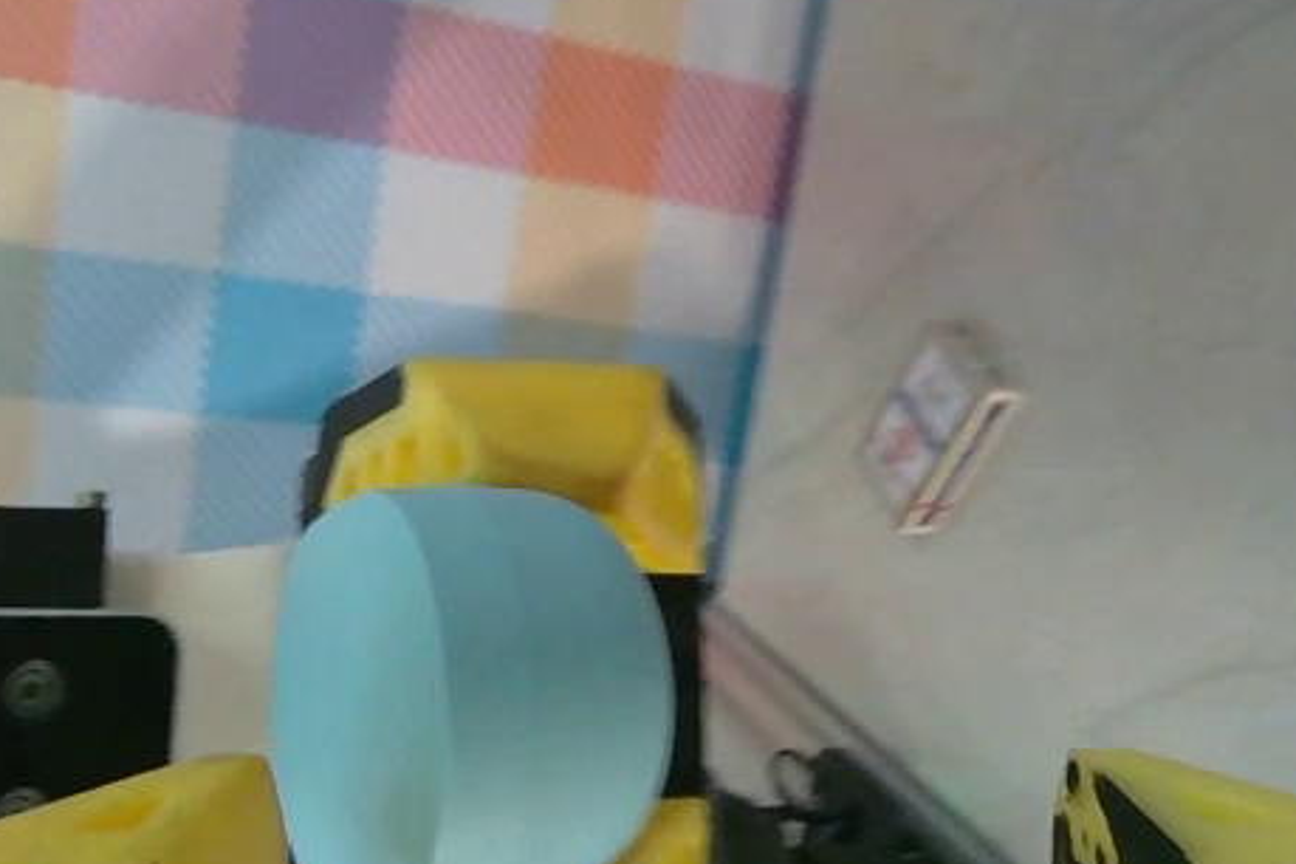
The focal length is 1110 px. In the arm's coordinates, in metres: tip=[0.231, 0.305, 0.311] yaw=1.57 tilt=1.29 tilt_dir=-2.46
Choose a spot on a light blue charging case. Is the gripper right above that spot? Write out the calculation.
Light blue charging case: at (478, 698)
Where the gripper would land: (665, 809)
Error right in the picture ≈ -0.001 m
Error up in the picture ≈ 0.009 m
Picture right, in the arm's axes = (cos(yaw), sin(yaw)) = (cos(1.57), sin(1.57)) = (0.001, 1.000)
Picture up, in the arm's axes = (-sin(yaw), cos(yaw)) = (-1.000, 0.001)
Move = error right * picture right + error up * picture up = -0.001 * (0.001, 1.000) + 0.009 * (-1.000, 0.001) = (-0.009, -0.001) m
New position = tip + move = (0.231, 0.305) + (-0.009, -0.001) = (0.222, 0.304) m
Distance to move = sqrt((-0.009)^2 + (-0.001)^2) = 0.009 m
Lined up (within 0.02 m)? 0.009 < 0.02, so yes
